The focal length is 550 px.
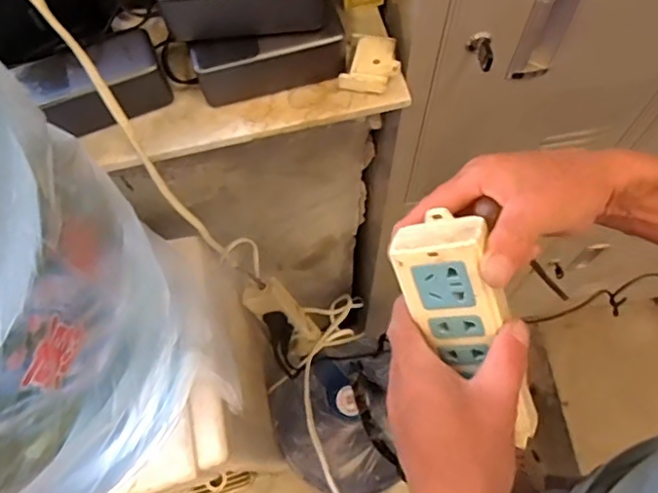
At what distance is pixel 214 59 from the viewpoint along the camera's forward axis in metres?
0.463

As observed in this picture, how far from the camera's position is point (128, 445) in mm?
417

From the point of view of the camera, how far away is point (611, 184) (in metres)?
0.349

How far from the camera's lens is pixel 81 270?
31.1cm

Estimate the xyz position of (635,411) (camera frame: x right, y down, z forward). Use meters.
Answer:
(0.727, 0.391, 1.352)

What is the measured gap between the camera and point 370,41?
497mm

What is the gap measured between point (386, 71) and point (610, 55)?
27.2 cm

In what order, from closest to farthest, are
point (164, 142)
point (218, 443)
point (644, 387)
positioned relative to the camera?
point (164, 142)
point (218, 443)
point (644, 387)

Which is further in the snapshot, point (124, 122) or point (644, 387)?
point (644, 387)

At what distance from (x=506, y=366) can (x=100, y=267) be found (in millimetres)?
246

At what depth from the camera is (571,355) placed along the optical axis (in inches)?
54.20

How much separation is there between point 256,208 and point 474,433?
513 mm

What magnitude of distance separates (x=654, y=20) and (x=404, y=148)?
10.62 inches

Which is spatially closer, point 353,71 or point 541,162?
point 541,162

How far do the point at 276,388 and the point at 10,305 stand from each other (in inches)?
28.38

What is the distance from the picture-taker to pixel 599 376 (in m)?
1.366

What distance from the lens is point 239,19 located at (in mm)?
443

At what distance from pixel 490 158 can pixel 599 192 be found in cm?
6.9

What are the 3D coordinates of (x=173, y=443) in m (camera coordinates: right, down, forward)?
(-0.145, 0.182, 0.520)

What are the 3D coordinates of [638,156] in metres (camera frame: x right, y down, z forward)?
(0.195, -0.057, 0.350)

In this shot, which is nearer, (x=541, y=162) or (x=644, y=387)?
(x=541, y=162)

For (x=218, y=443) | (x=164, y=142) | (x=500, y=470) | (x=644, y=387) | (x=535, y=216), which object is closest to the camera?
(x=500, y=470)

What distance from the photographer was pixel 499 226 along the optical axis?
32.7 centimetres
